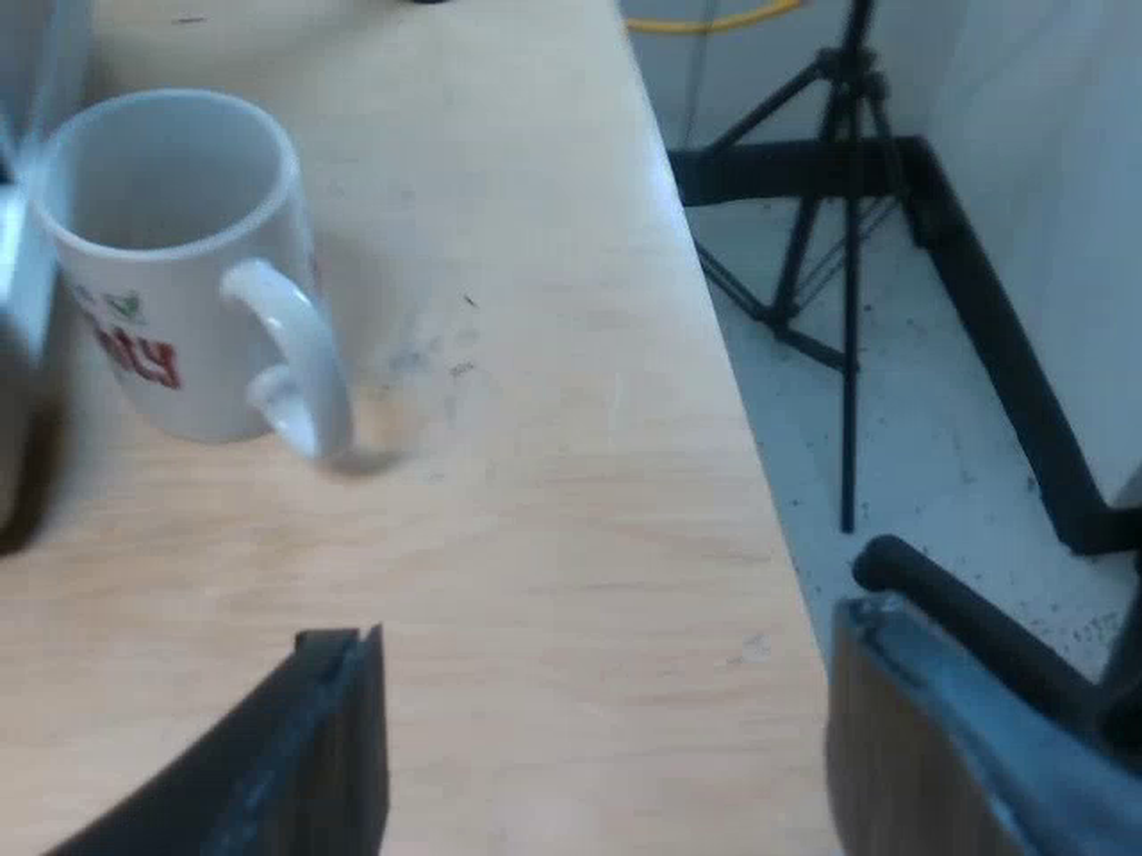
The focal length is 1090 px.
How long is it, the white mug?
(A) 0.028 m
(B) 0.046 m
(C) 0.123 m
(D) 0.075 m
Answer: C
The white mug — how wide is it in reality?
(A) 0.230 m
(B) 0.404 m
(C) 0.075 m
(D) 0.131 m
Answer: C
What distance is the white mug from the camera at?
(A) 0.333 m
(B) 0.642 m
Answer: A
